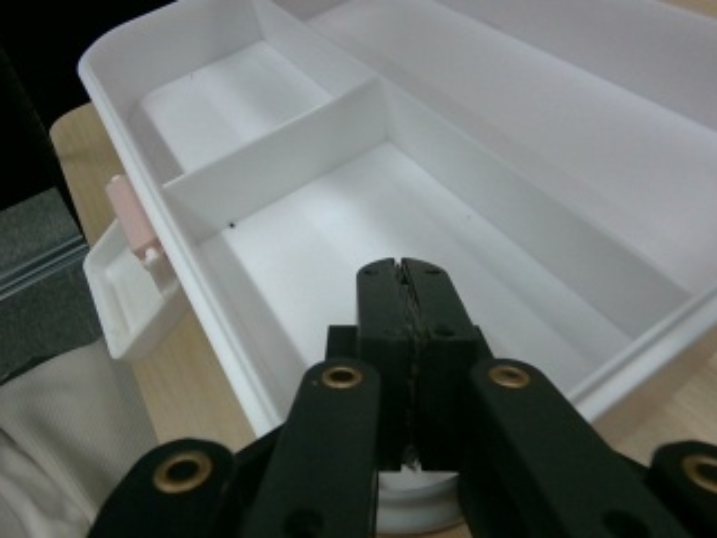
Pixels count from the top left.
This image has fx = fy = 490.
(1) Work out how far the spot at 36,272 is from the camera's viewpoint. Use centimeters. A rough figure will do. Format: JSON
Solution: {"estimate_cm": 123}
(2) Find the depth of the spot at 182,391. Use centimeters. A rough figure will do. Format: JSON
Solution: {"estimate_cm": 24}
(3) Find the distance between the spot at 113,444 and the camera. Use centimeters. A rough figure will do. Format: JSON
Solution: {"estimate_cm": 31}
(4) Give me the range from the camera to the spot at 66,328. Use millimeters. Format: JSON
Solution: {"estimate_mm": 1099}
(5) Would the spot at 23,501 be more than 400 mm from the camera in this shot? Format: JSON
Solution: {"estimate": false}
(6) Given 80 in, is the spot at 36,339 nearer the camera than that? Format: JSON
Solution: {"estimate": true}
